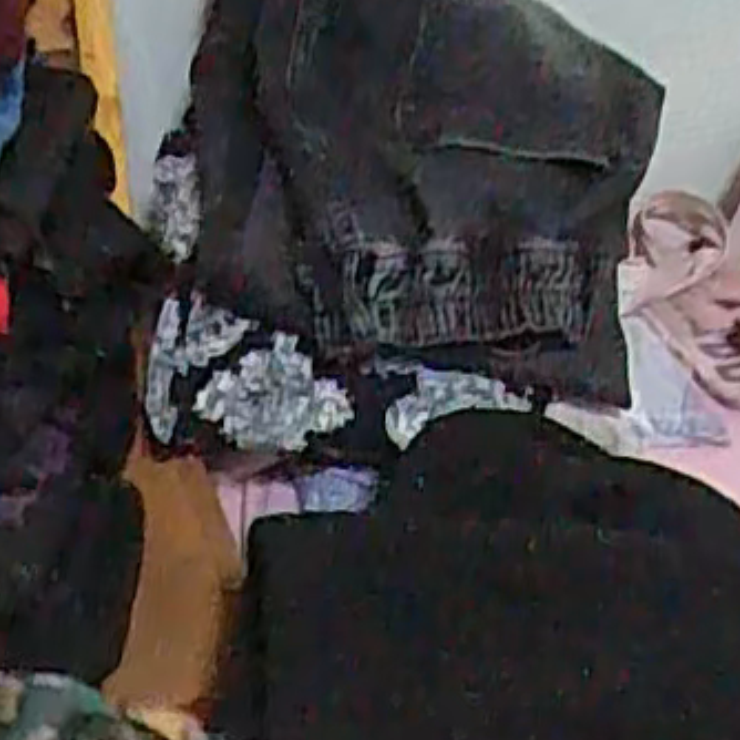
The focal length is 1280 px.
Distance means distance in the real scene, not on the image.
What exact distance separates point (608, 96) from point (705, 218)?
184 mm

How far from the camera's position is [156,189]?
766mm

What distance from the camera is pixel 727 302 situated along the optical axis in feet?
2.867

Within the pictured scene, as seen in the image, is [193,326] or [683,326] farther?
[683,326]

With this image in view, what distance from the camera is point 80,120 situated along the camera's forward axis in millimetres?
650

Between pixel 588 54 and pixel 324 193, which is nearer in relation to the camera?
pixel 324 193

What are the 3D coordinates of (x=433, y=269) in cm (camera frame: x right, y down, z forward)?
(3.2, -5.1, 66.1)

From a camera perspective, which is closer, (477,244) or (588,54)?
(477,244)

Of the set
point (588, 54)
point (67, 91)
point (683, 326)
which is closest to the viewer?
point (67, 91)

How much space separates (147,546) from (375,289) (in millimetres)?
192

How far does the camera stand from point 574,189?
72.6 cm

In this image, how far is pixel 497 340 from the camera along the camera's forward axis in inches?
26.95

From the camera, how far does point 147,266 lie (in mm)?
691

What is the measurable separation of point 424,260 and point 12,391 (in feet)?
0.714

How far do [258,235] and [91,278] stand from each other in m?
0.093

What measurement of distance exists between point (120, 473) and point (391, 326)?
16.4 cm

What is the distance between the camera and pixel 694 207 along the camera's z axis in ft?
2.946

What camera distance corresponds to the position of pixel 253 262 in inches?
26.83

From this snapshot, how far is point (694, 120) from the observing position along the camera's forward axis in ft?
3.193

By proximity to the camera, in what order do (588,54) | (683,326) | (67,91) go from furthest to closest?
1. (683,326)
2. (588,54)
3. (67,91)

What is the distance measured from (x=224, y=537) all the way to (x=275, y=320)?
128 mm

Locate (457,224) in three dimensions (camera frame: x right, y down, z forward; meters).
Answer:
(0.045, -0.074, 0.660)

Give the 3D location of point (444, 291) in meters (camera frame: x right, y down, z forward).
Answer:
(0.038, -0.040, 0.665)
